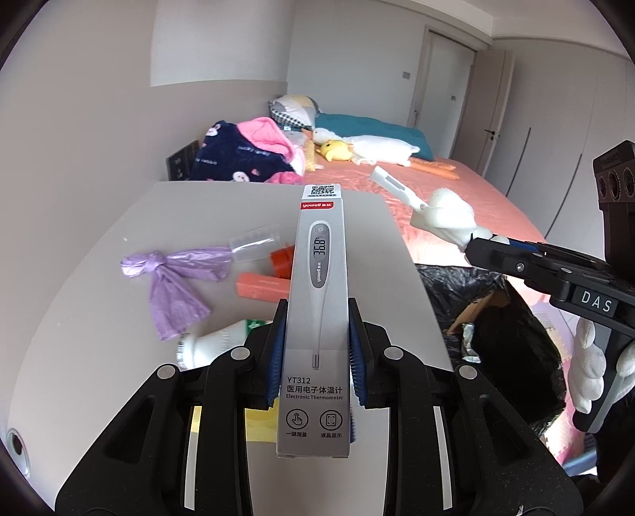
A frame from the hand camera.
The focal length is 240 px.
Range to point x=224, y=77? Point x=224, y=77 appears at a camera distance of 68.6 cm.
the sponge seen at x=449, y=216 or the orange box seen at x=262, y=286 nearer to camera Looking at the sponge seen at x=449, y=216 and the orange box seen at x=262, y=286, what sits nearer the lens is the sponge.
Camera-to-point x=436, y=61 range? Point x=436, y=61 sits 282.8 cm from the camera.
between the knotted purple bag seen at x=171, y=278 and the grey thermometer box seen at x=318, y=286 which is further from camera For the knotted purple bag seen at x=171, y=278 versus the grey thermometer box seen at x=318, y=286, the deeper object is the knotted purple bag.
